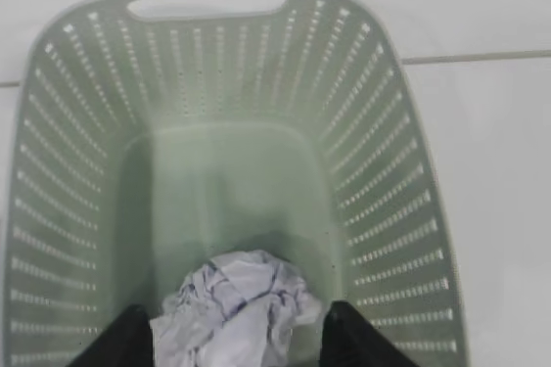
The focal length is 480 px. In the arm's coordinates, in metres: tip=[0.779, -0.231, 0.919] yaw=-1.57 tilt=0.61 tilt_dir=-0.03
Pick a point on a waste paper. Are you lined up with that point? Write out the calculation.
Waste paper: pixel (228, 338)
Where the gripper would land if it went straight down: (226, 312)
Error right in the picture: about 0.001 m
Error up in the picture: about -0.011 m
Picture right, in the arm's axes = (cos(yaw), sin(yaw)) = (cos(-1.57), sin(-1.57)) = (0.001, -1.000)
Picture up, in the arm's axes = (-sin(yaw), cos(yaw)) = (1.000, 0.001)
Move = error right * picture right + error up * picture up = 0.001 * (0.001, -1.000) + (-0.011) * (1.000, 0.001) = (-0.011, -0.001) m
Target = tip + move = (0.779, -0.231) + (-0.011, -0.001) = (0.768, -0.232) m
Distance to move = sqrt((-0.011)^2 + (-0.001)^2) = 0.011 m
Lined up (within 0.02 m)? 0.011 < 0.02, so yes
